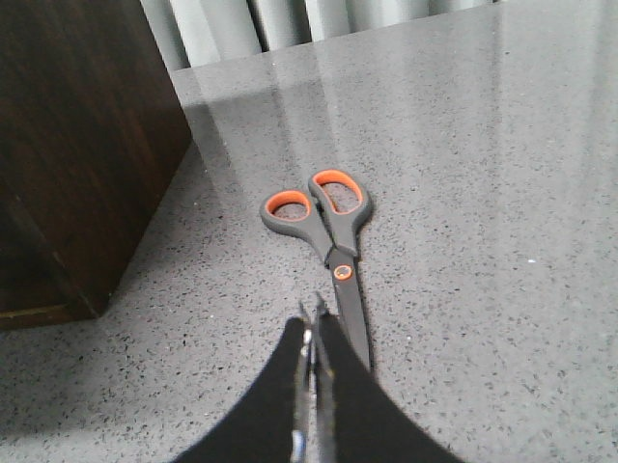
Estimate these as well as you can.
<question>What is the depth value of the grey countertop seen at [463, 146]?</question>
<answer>Approx. 0.382 m.</answer>
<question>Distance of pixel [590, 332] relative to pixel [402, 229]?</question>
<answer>Approx. 0.124 m.</answer>
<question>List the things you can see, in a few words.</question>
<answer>Scissors, speckled countertop, dark brown wooden object, gripper.</answer>
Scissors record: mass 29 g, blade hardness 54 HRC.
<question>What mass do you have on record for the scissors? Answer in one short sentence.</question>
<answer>The scissors have a recorded mass of 29 g.</answer>
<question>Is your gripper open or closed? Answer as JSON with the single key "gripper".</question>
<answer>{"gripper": "closed"}</answer>
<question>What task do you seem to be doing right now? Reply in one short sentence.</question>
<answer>I seem to be reaching for the scissors to pick them up.</answer>
